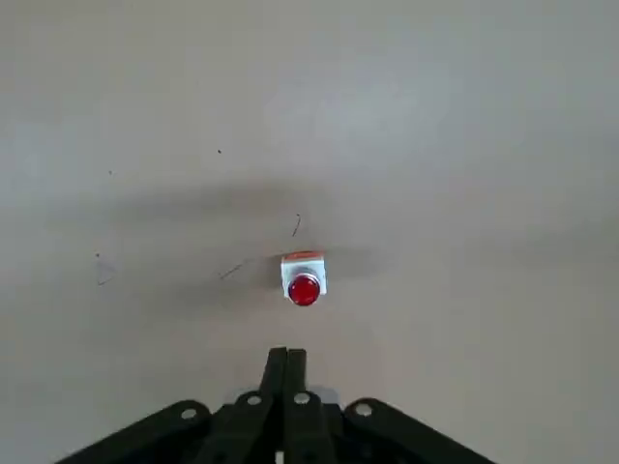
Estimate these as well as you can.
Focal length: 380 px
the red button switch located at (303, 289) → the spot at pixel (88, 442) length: 309 mm
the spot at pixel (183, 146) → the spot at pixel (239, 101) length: 65 mm
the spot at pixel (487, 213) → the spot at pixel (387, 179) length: 102 mm
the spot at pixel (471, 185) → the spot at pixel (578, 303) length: 167 mm
